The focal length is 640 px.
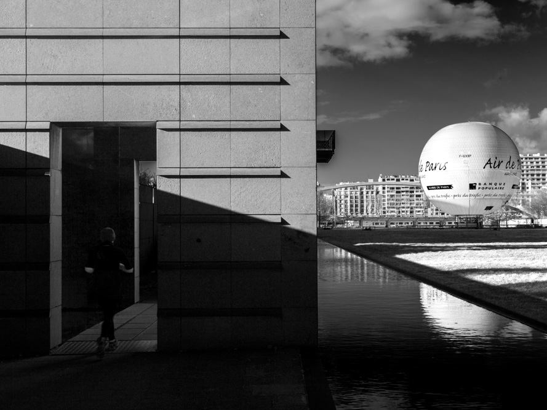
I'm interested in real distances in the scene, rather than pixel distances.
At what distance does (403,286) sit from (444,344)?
9.34 m

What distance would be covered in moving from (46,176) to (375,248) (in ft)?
111

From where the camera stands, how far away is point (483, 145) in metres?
73.1

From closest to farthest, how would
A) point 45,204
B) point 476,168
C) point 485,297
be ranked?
point 45,204
point 485,297
point 476,168

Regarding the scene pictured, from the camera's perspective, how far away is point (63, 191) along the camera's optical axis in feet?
56.7

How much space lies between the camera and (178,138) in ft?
33.2

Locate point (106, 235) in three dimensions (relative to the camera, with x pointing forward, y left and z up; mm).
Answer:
(9939, 2608, -480)

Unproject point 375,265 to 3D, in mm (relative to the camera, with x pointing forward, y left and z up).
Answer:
(28481, -4564, -2711)

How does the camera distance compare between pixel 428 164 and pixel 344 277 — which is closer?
pixel 344 277

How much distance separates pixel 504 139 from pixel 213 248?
71382mm

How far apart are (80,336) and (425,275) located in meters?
14.3

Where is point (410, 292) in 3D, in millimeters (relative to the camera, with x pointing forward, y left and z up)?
(17866, -3855, -2466)

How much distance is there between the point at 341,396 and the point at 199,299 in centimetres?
335

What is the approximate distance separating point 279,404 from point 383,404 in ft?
3.88

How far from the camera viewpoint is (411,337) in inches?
437

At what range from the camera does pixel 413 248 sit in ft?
141

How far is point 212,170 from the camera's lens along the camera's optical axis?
1013cm

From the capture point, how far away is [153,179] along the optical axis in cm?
3225

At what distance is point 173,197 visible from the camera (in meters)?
10.2

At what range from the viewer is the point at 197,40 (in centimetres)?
1011

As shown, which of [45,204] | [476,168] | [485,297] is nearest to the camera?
[45,204]

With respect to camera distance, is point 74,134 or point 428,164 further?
point 428,164

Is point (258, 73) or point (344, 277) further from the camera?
point (344, 277)
